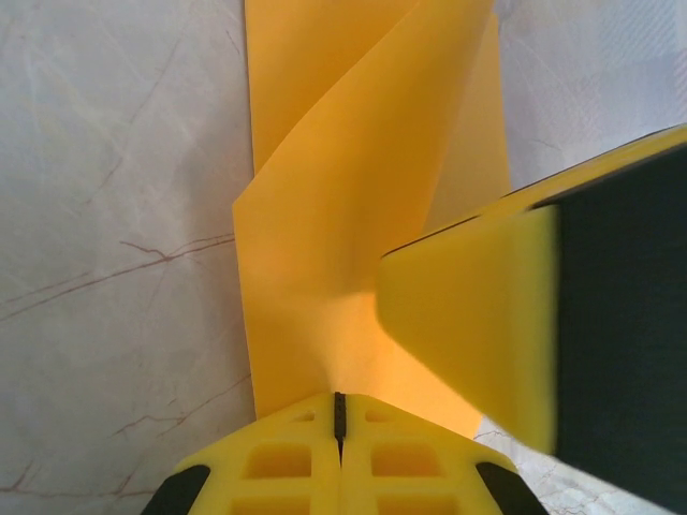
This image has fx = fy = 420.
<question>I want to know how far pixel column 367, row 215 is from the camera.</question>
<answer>94 mm.</answer>
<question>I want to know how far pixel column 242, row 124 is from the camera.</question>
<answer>82 mm.</answer>
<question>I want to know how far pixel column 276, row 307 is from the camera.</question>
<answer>85 mm.</answer>
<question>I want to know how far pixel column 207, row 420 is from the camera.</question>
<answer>79 mm.</answer>
